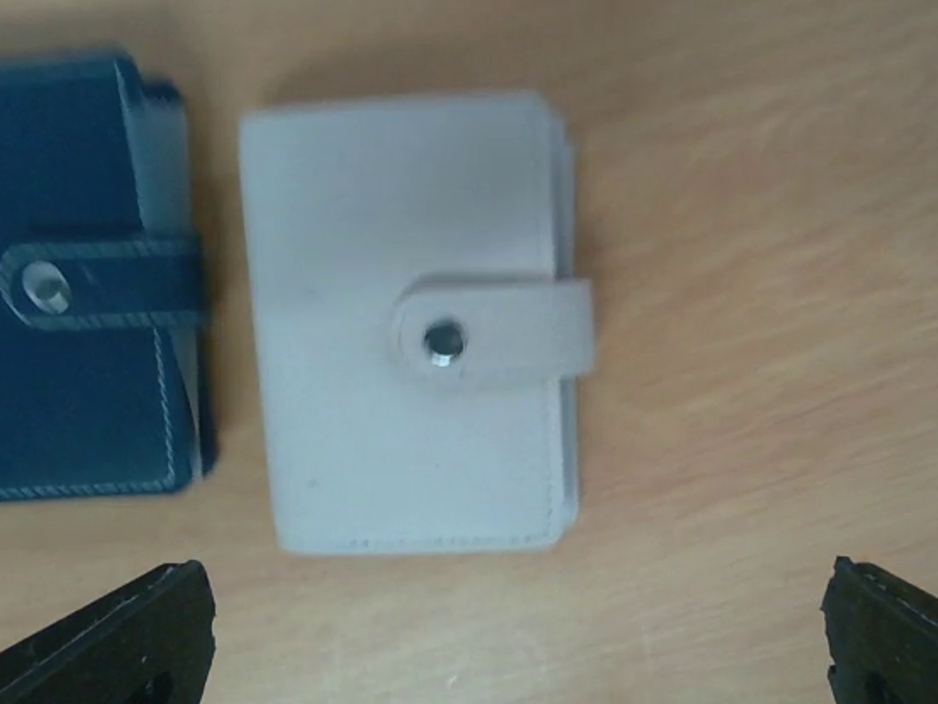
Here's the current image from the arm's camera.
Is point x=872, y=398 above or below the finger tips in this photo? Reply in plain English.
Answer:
Point x=872, y=398 appears above the finger tips in the photo.
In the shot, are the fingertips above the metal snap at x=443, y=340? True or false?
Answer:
False.
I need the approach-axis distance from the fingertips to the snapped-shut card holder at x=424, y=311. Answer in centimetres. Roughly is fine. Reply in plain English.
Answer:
Measured along the approach axis, the fingertips are short of the snapped-shut card holder at x=424, y=311 by 7 centimetres.
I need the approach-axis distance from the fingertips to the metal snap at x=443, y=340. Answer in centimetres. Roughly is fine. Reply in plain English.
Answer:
Measured along the approach axis, the fingertips are short of the metal snap at x=443, y=340 by 6 centimetres.
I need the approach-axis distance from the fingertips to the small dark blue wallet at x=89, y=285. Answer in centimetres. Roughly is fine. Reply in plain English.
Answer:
Measured along the approach axis, the fingertips are short of the small dark blue wallet at x=89, y=285 by 7 centimetres.
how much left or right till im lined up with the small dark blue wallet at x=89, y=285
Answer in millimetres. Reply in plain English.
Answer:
Measured sideways from the fingers, the position of the small dark blue wallet at x=89, y=285 is 97 millimetres to the left.
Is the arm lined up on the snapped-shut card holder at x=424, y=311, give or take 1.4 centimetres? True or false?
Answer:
False
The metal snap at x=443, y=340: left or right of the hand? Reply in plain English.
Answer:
Aligning the TCP with the metal snap at x=443, y=340 requires a shift to the left.
